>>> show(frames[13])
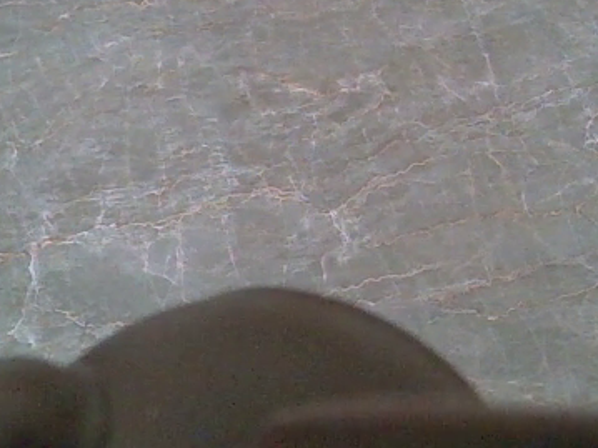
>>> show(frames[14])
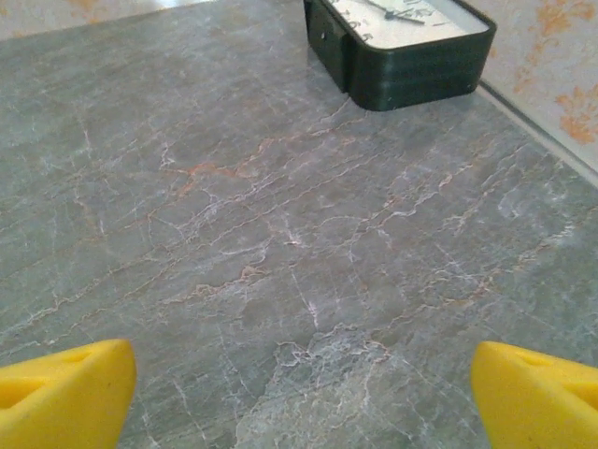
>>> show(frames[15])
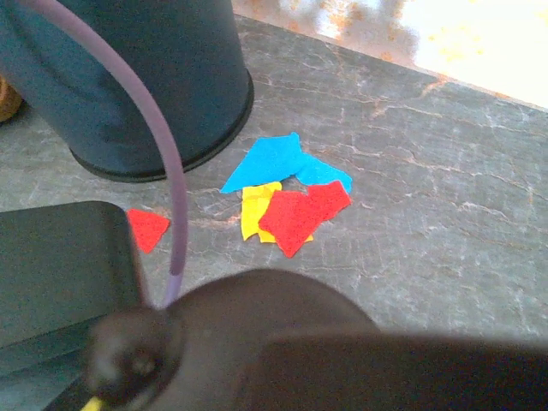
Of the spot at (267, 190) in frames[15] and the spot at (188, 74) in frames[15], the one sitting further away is the spot at (267, 190) in frames[15].
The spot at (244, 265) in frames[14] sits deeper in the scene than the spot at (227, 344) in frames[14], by 2.4 cm.
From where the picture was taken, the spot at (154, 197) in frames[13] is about 32.4 cm away.
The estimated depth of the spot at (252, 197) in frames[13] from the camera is 32.3 cm.
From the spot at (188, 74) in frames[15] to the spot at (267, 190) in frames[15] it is 12.7 cm.
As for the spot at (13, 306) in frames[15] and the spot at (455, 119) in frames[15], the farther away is the spot at (455, 119) in frames[15].
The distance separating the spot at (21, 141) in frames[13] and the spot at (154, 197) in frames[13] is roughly 8.1 cm.
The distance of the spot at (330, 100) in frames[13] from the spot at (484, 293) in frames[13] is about 12.8 cm.
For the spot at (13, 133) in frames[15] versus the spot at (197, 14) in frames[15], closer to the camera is the spot at (197, 14) in frames[15].
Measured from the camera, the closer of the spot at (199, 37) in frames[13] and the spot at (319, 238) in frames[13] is the spot at (319, 238) in frames[13].
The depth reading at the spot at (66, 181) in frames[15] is 36.6 cm.
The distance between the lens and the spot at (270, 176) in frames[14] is 21.7 cm.
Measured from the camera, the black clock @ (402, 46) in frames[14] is 22.5 cm away.
